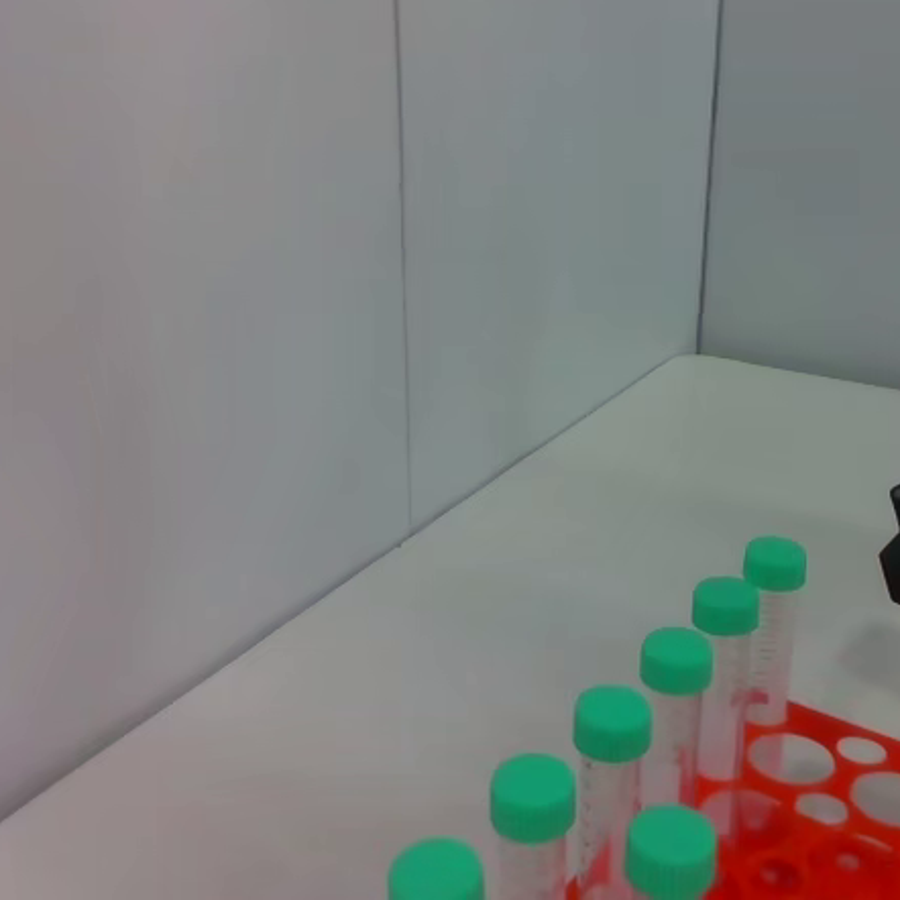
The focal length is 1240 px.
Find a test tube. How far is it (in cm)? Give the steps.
Pixel: (530, 793)
Edge pixels: (493, 826), (571, 826)
Span in pixels = 571 - 493 = 78 px
Real span ≈ 1.8 cm
Depth = focal length · real span / span in pixels = 1240 · 1.8 / 78 = 28.6 cm
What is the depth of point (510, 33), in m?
0.64
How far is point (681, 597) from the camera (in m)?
0.61
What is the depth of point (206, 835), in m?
0.44
